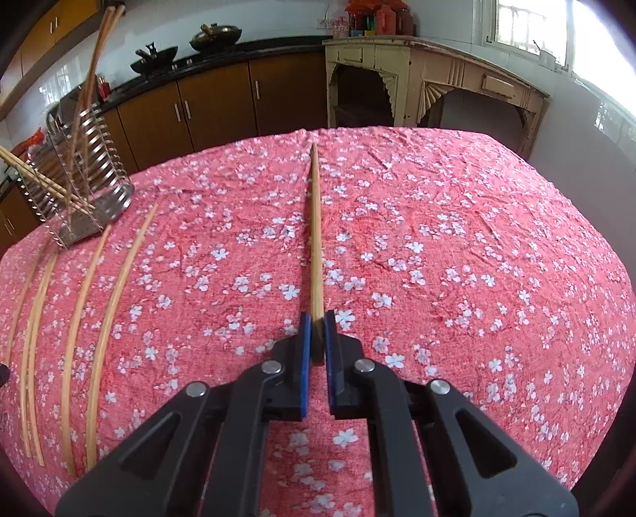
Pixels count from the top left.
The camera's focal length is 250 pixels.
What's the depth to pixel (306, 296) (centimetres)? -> 14.1
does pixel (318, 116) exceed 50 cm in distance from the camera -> yes
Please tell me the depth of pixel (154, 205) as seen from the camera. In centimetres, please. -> 21.0
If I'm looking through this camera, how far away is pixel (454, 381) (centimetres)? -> 10.3
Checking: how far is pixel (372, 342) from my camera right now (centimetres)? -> 12.2
